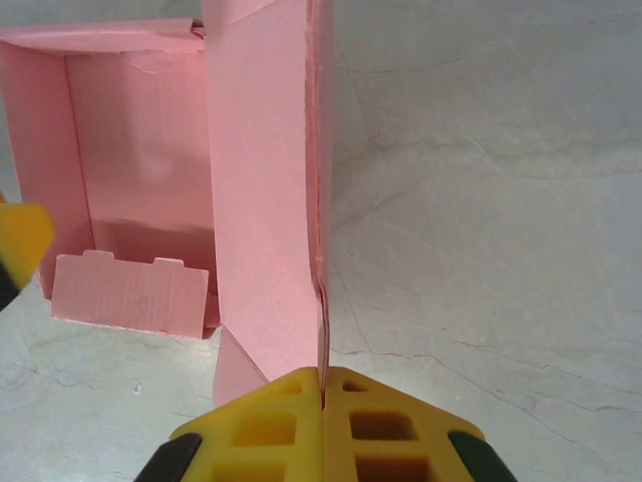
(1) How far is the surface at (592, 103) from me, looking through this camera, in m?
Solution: 0.197 meters
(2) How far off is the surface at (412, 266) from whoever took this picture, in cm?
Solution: 22.6 centimeters
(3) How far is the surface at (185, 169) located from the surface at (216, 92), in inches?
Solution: 2.9 inches
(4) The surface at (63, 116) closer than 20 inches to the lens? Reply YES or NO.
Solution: YES
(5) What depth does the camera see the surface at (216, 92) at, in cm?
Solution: 17.7 centimeters
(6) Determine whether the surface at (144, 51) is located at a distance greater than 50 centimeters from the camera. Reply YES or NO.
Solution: NO
